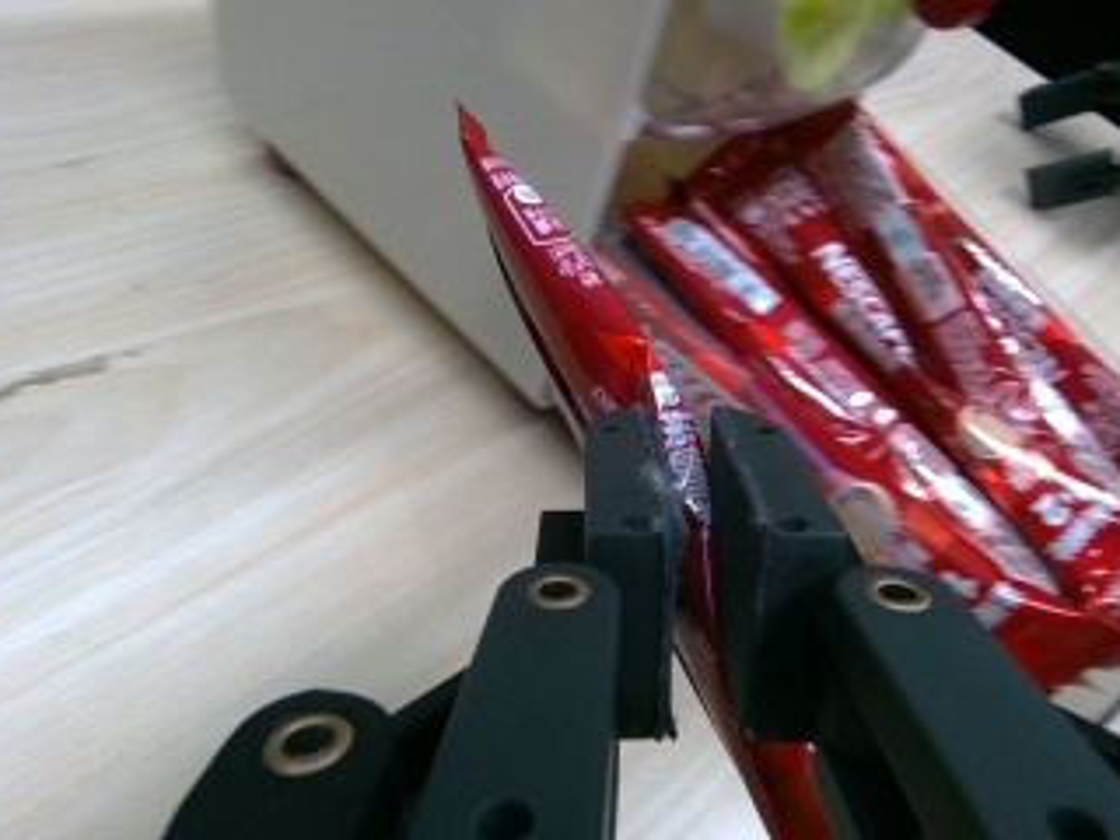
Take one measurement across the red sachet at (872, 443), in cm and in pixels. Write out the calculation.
Real span ≈ 14.6 cm
Endpoints: (636, 205), (1094, 667)
Span in the image = √((1094 − 636)² + (667 − 205)²) = 651 px
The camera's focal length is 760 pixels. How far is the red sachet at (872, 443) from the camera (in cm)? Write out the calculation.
Depth = focal length × real span / span in the image = 760 × 14.6 / 651 = 17.0 cm
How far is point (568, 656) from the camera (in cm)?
6.2
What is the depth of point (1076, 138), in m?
0.48
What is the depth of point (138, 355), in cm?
20.5
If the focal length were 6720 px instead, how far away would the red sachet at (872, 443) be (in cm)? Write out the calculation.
Depth = focal length × real span / span in the image = 6720 × 14.6 / 651 = 150.7 cm
